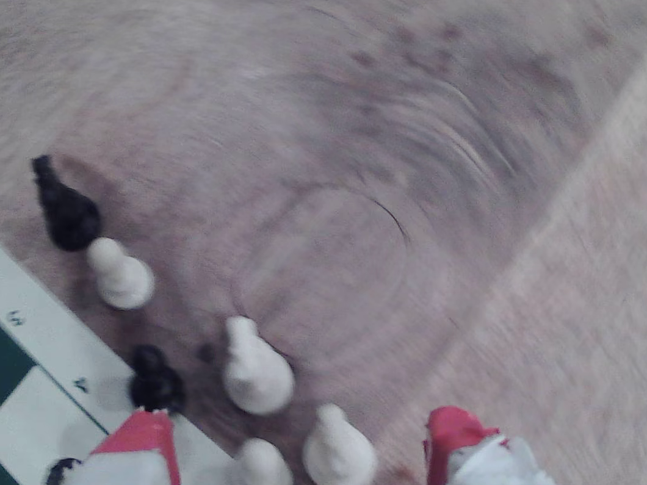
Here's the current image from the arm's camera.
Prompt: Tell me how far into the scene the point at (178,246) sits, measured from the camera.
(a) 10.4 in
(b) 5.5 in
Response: a

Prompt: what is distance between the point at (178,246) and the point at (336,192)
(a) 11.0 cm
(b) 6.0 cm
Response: b

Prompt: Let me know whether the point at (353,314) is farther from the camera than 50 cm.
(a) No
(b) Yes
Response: a

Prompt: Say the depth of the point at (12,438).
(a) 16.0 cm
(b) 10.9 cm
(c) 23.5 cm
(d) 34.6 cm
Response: c

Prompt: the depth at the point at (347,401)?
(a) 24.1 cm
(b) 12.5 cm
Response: a

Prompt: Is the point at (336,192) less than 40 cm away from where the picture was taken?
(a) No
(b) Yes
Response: b

